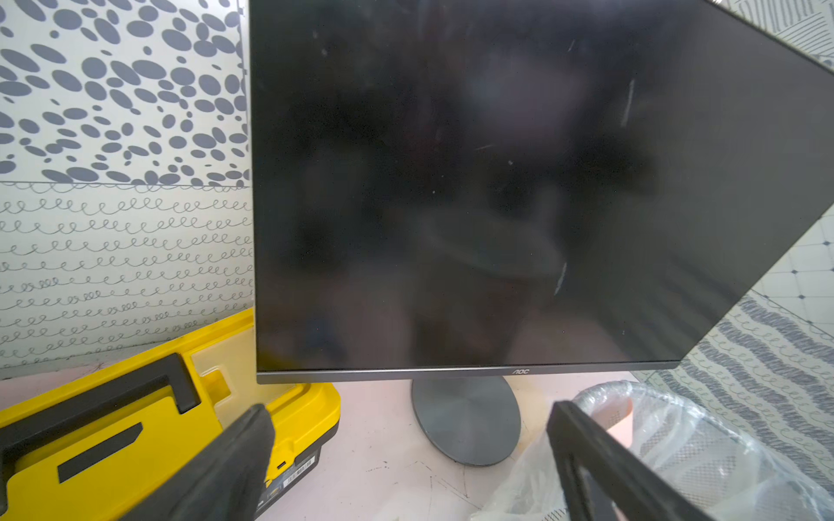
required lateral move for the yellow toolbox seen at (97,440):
left
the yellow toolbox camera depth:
23.5 centimetres
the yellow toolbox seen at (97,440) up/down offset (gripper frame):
14.3 centimetres down
